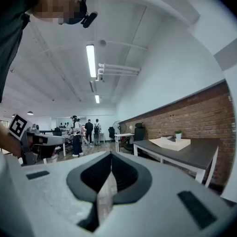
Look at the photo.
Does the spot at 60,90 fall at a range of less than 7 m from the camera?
yep
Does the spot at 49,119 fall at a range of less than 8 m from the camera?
yep
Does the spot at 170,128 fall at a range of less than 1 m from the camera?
nope
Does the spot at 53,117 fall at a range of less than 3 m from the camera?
nope
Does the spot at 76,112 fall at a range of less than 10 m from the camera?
yep
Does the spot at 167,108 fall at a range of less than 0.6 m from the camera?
nope
